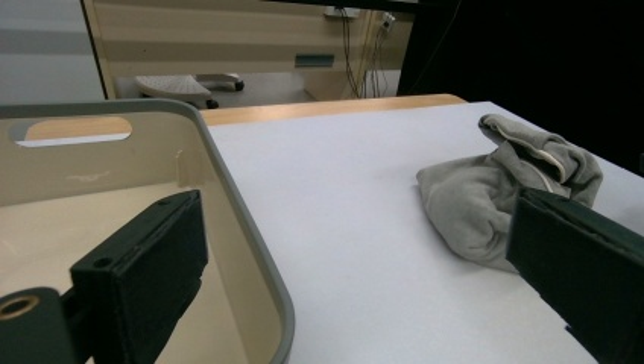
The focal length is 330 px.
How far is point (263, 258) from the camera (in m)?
0.164
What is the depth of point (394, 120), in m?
0.550
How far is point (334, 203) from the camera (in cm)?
34.7
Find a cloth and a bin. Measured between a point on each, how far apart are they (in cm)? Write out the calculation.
Cloth: at (479, 194), depth ≈ 29.1 cm
Bin: at (243, 220), depth ≈ 18.7 cm
Gap in the image plane ≈ 18.5 cm
Depth gap = 29.1 - 18.7 = 10.4 cm
Total distance = √(gap in the image plane² + depth gap²) = √(18.5² + 10.4²) = 21.2 cm
